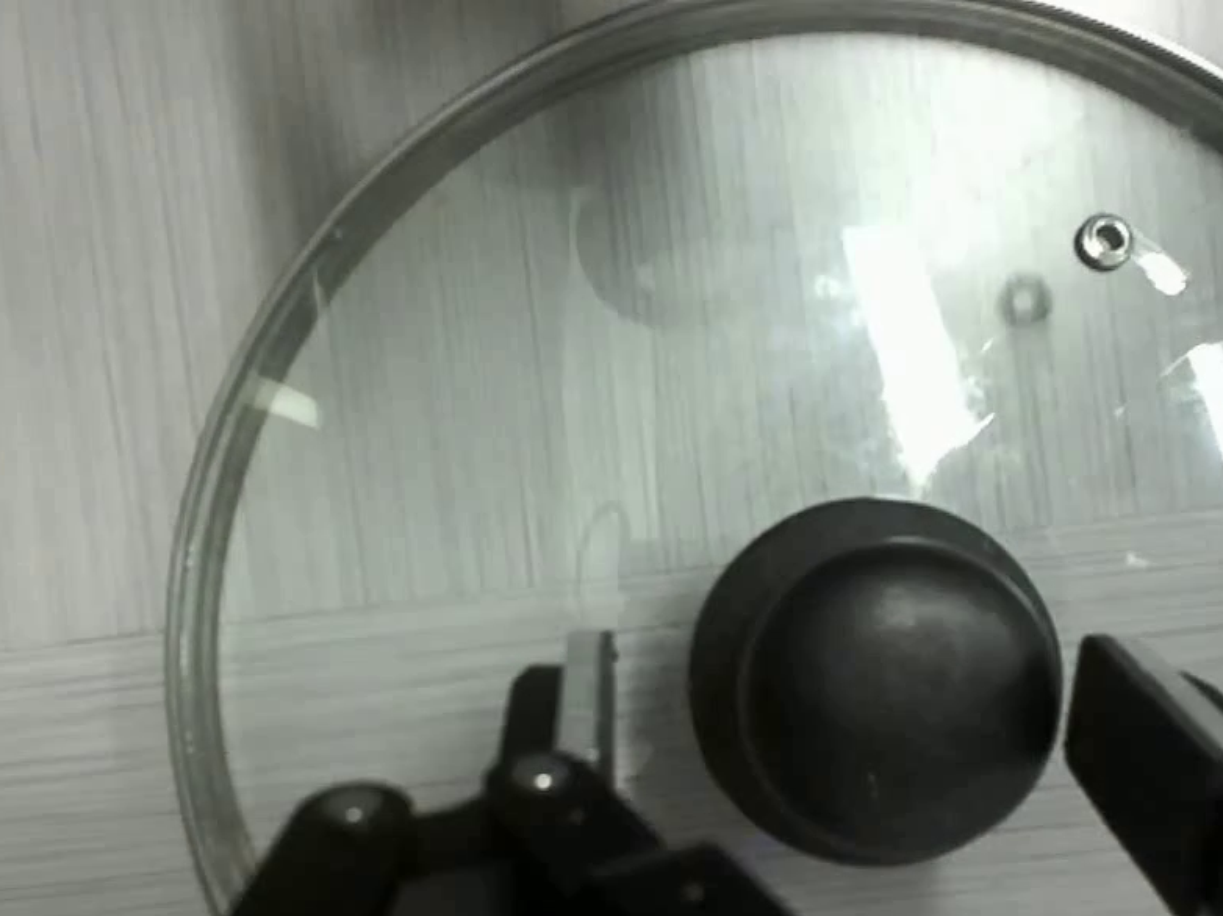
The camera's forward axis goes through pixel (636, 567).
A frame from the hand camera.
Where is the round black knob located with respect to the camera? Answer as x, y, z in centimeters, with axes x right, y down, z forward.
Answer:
(3.5, 1.3, 16.6)
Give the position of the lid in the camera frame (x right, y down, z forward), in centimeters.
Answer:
(5.0, -4.5, 21.6)
